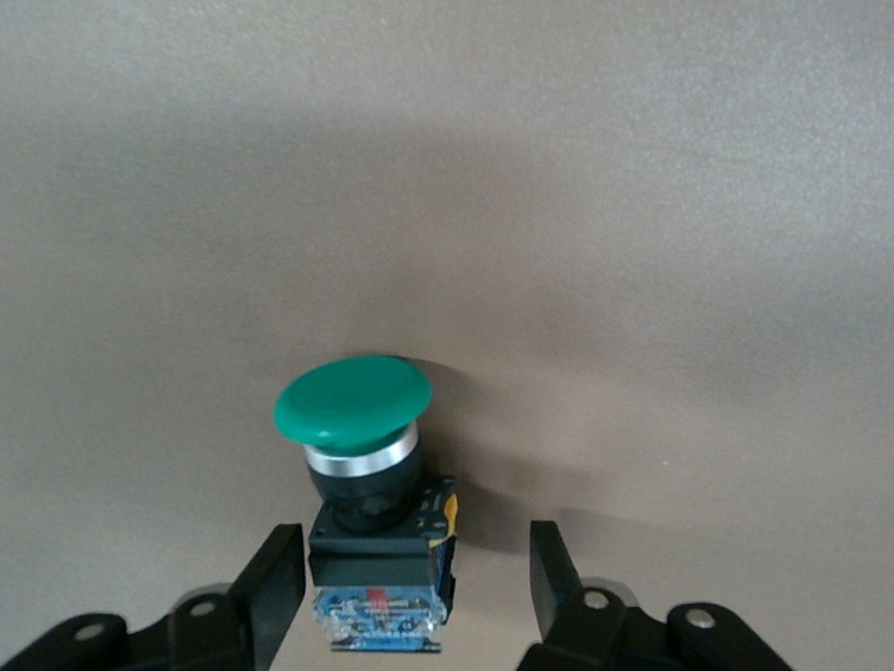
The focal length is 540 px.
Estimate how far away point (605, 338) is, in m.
0.141
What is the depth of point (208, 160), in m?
0.137
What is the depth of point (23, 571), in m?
0.194
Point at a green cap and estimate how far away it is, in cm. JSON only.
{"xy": [345, 404], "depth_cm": 13.2}
